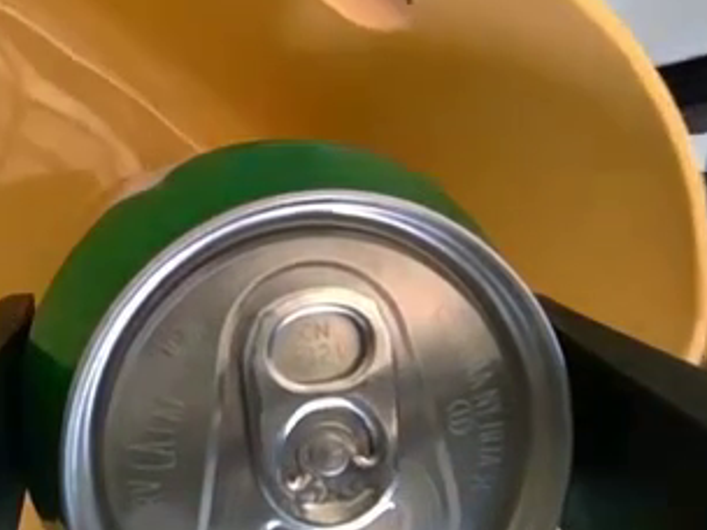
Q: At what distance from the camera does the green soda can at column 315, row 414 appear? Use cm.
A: 8.5 cm from the camera.
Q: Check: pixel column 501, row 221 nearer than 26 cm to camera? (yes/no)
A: yes
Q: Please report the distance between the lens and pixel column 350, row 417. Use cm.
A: 8.7 cm from the camera.
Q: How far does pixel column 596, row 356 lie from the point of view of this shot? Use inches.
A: Pixel column 596, row 356 sits about 3.8 in away.
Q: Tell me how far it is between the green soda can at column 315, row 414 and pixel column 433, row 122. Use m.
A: I'd say 0.080 m.
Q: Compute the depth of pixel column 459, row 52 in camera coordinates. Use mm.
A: The depth is 131 mm.
